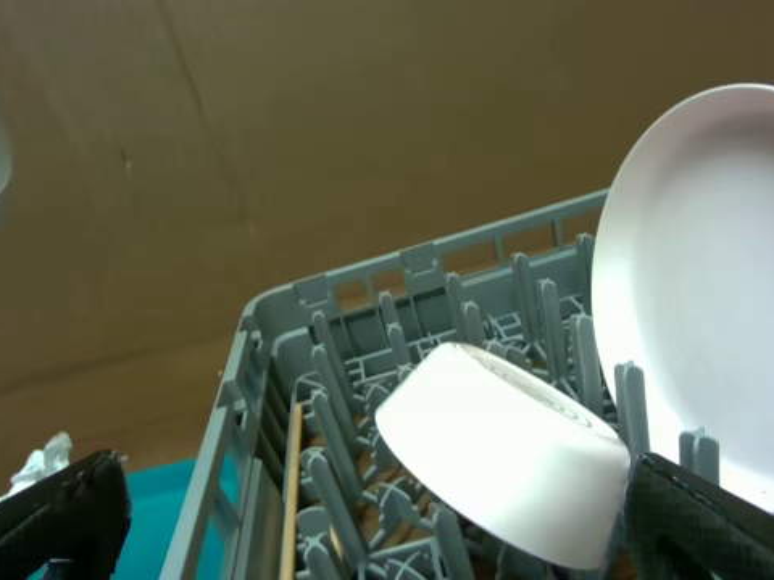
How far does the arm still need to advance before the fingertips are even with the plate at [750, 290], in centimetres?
~14.5 centimetres
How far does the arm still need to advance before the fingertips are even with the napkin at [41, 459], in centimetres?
~22.2 centimetres
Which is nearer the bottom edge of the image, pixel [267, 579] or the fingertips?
pixel [267, 579]
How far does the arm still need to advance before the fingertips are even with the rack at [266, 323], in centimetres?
~30.8 centimetres
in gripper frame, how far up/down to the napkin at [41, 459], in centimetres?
20.3 centimetres down
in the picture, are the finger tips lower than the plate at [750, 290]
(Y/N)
Y
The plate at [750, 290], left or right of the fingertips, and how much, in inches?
6.7 inches to the right
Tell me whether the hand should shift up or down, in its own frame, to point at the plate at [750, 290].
down
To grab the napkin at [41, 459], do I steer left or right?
left
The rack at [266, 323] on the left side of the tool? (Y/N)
Y
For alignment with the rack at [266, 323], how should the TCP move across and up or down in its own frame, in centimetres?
9.1 centimetres to the left / 13.4 centimetres down
